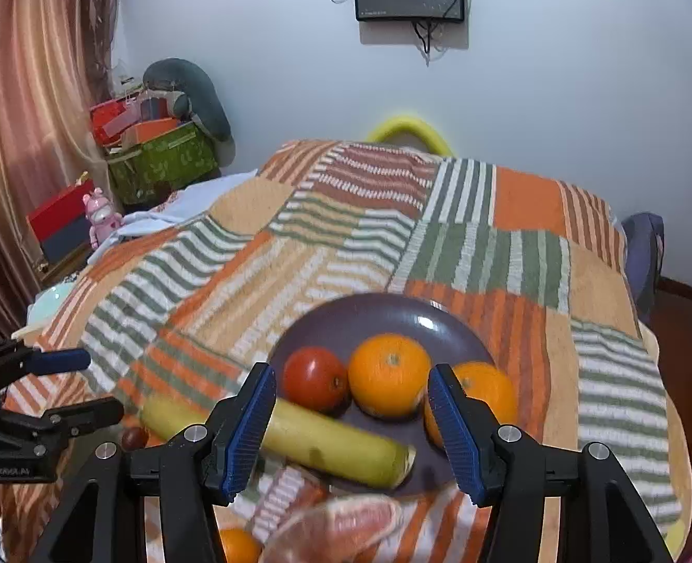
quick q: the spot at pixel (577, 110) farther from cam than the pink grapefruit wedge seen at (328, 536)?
yes
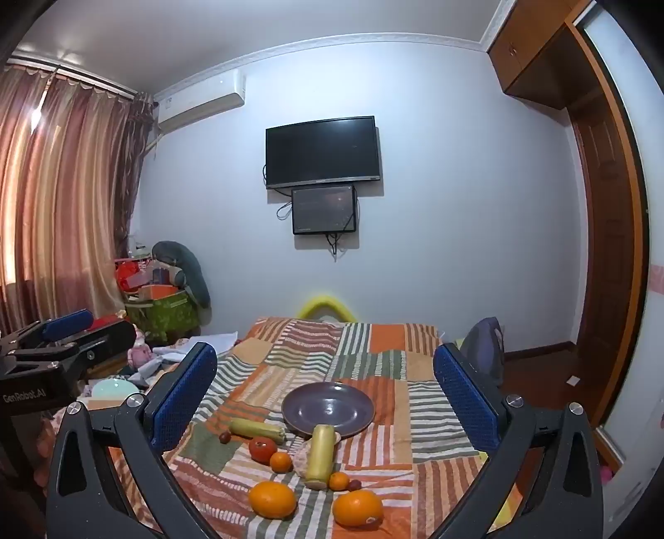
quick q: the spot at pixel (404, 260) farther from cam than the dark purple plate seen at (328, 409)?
yes
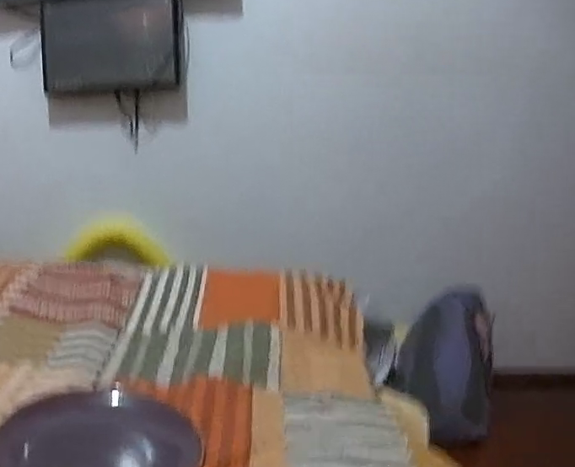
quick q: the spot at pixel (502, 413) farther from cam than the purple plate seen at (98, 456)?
yes
